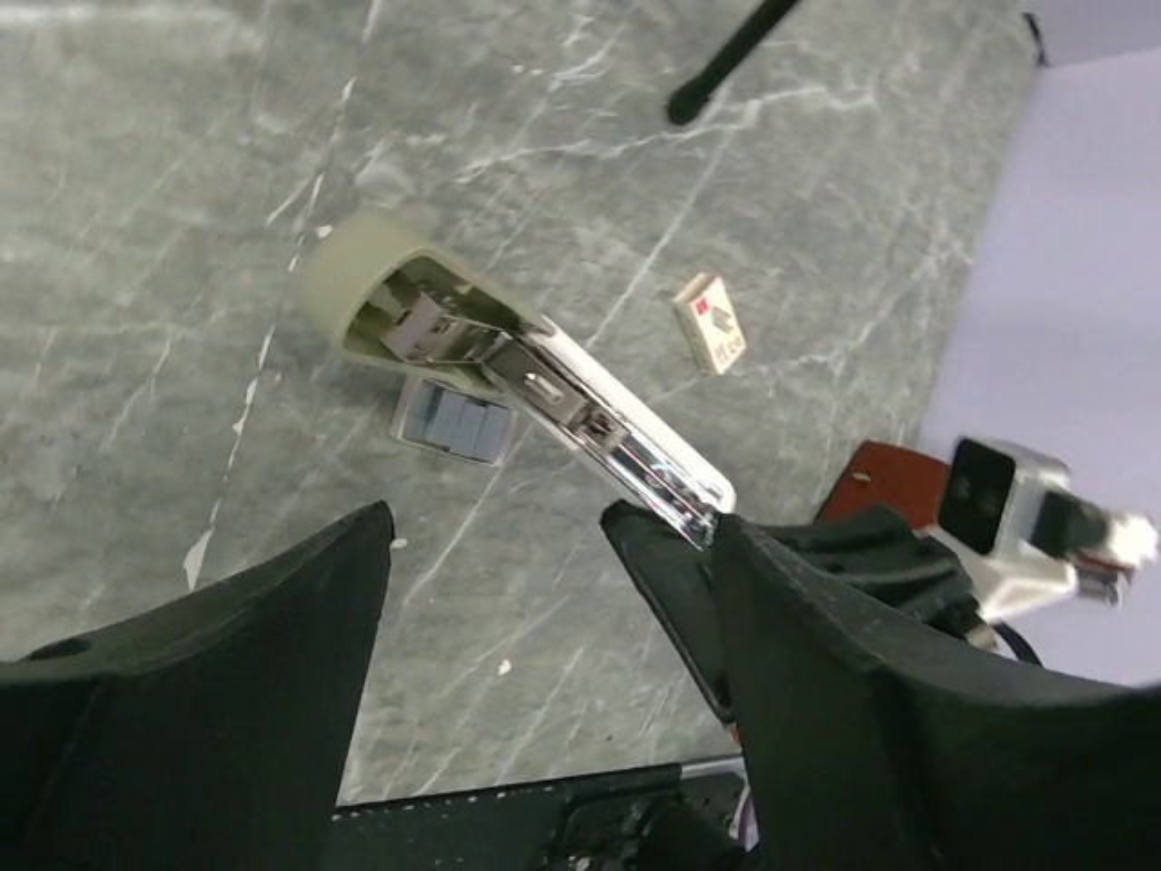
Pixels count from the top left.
Work out how long the small box is. Answer: I'd put the small box at 5.9 cm.
The small box is how far from the camera? Answer: The small box sits about 42.5 cm away.
